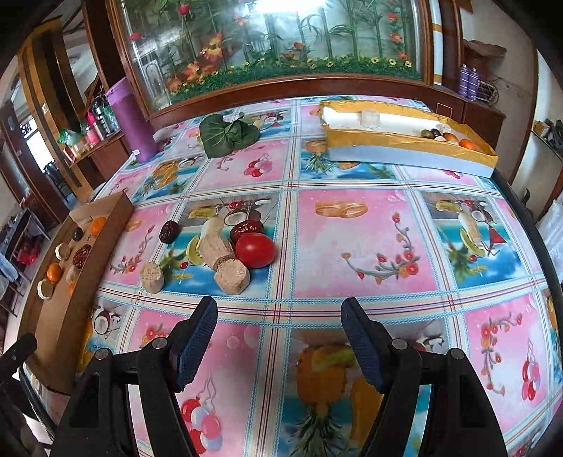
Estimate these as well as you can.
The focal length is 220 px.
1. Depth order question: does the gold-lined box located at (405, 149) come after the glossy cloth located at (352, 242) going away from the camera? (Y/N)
Y
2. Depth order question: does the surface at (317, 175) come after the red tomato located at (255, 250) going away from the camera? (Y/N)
Y
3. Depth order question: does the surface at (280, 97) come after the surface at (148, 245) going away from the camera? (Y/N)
Y
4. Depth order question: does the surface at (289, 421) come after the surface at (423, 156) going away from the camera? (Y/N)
N
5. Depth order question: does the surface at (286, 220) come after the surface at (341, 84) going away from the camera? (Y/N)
N
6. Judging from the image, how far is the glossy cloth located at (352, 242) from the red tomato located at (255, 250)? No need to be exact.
9cm
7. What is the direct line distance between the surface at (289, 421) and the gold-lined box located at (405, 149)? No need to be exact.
31cm
